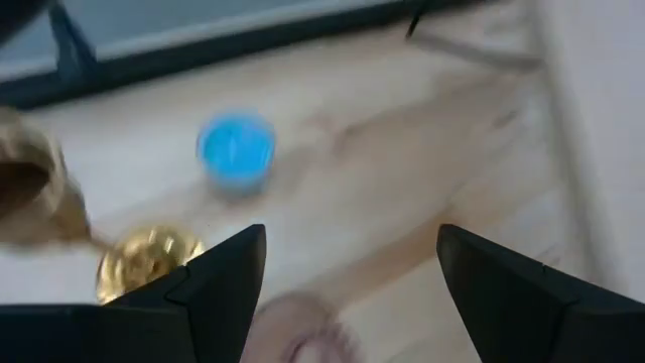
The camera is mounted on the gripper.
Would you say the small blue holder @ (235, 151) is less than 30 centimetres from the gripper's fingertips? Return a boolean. True
